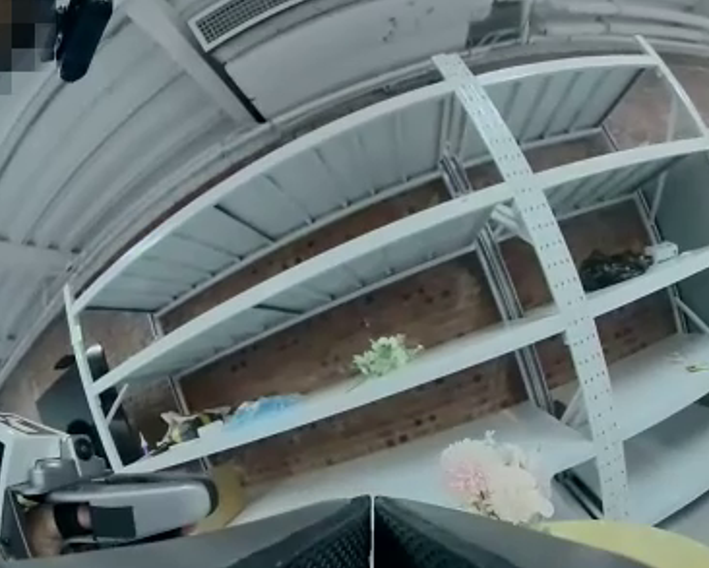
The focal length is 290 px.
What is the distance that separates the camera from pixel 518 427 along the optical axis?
0.996 meters

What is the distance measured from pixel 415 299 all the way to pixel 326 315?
0.478m

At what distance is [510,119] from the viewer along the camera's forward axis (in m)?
1.207

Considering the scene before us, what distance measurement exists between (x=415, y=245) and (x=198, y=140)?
1827mm

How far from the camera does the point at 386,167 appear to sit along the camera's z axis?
1362mm

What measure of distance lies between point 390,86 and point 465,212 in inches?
50.71

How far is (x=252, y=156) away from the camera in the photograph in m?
1.855

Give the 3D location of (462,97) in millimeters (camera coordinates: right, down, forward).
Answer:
(341, -639, 917)

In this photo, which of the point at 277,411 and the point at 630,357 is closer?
the point at 277,411

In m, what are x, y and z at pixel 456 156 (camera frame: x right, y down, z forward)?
(0.511, -0.682, 1.482)

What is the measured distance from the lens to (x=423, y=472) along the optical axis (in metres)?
0.960

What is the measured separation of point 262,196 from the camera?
3.940 ft

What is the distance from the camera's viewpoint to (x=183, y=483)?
0.139 m

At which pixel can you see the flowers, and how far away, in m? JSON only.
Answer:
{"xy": [496, 473], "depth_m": 0.187}

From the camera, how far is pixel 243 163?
1.859 meters

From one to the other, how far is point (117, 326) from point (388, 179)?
2.196 metres

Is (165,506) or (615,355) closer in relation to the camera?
(165,506)

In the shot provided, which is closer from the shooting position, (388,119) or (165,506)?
(165,506)
